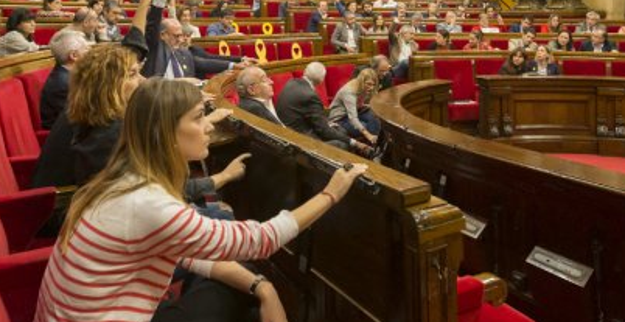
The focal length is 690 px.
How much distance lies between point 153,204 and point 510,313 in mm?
1163

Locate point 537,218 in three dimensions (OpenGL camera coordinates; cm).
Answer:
(85, -22, -257)

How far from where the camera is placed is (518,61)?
6508 mm

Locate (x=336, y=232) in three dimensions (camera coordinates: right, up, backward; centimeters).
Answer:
(7, -20, -199)

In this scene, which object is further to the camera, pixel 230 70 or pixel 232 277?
pixel 230 70

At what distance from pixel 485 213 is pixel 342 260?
111 centimetres

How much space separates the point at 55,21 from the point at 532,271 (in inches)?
212

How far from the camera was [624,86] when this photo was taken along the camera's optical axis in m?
6.07

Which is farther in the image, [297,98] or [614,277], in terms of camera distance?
[297,98]

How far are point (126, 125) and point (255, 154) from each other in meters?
1.07

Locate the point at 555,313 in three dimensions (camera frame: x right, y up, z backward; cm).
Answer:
(91, -57, -257)

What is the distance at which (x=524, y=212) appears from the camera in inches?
104

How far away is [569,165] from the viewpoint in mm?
2456

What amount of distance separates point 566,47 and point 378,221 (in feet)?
22.6

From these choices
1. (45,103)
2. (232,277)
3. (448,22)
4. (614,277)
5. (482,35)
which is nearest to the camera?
(232,277)

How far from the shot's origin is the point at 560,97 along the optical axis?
20.8 ft

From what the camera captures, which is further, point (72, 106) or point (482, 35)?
point (482, 35)

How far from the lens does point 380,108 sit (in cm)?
386

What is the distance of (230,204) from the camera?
9.78 ft

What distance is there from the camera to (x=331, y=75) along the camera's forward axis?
590 cm

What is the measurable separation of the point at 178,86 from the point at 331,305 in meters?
0.89

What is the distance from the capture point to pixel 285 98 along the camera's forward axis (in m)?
4.11

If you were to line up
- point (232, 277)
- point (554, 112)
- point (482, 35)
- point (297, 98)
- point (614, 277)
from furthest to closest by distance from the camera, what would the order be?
point (482, 35) → point (554, 112) → point (297, 98) → point (614, 277) → point (232, 277)
